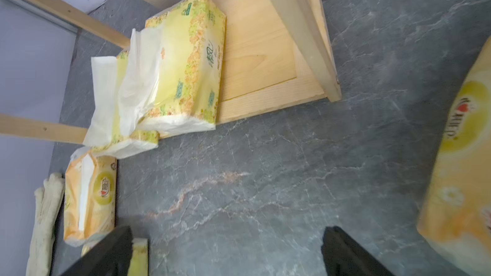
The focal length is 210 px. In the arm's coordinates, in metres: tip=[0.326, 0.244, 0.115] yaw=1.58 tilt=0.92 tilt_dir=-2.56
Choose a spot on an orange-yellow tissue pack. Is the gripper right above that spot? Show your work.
Orange-yellow tissue pack: pixel (470, 216)
Going straight down, the gripper lands at: (296, 216)
Error right in the image ~ 0.095 m
Error up in the image ~ 0.010 m
Image right, in the arm's axes = (cos(yaw), sin(yaw)) = (cos(1.58), sin(1.58)) = (-0.009, 1.000)
Image up, in the arm's axes = (-sin(yaw), cos(yaw)) = (-1.000, -0.009)
Move = error right * image right + error up * image up = 0.095 * (-0.009, 1.000) + 0.010 * (-1.000, -0.009) = (-0.011, 0.095) m
Goal = tip + move = (0.326, 0.244) + (-0.011, 0.095) = (0.315, 0.339) m
Length of the move = sqrt((-0.011)**2 + 0.095**2) = 0.096 m
Lined up (within 0.02 m)? 0.096 >= 0.02, so no
